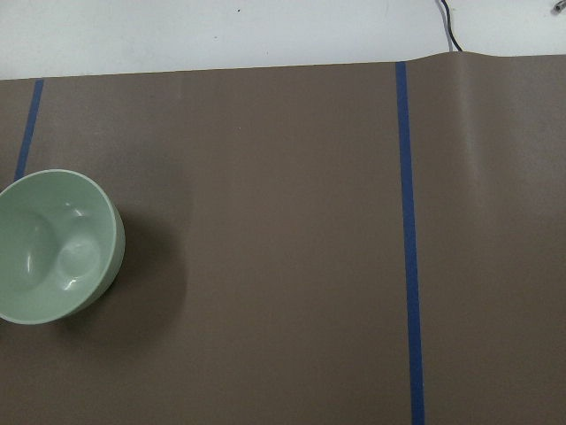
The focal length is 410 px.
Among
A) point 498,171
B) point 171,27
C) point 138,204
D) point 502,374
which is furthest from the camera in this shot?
point 171,27

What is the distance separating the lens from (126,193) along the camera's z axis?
1.359 feet

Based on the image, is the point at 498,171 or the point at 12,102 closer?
the point at 498,171

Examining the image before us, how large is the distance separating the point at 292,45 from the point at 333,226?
29.5 centimetres

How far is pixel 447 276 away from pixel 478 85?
0.624 ft

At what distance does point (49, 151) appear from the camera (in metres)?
0.439

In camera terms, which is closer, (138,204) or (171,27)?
(138,204)

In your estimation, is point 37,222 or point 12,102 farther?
point 12,102

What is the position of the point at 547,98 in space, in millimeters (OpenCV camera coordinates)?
(250, -110, 388)

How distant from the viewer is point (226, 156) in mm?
412

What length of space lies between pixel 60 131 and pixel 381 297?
1.229ft

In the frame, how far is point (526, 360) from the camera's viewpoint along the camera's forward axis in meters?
0.330

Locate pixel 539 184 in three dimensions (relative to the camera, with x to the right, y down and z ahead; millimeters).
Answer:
(229, -27, 366)

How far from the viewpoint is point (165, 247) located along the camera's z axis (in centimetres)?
39.3

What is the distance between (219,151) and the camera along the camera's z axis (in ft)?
1.359

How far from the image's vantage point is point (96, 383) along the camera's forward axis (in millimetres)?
366

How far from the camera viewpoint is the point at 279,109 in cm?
42.0

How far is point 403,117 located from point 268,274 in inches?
7.85

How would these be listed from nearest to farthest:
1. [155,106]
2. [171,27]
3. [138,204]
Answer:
1. [138,204]
2. [155,106]
3. [171,27]

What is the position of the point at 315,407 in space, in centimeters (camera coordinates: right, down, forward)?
(2.6, 15.9, 34.0)

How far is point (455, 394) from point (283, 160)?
252mm

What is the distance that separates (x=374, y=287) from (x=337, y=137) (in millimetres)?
148

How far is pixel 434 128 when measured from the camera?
393 millimetres
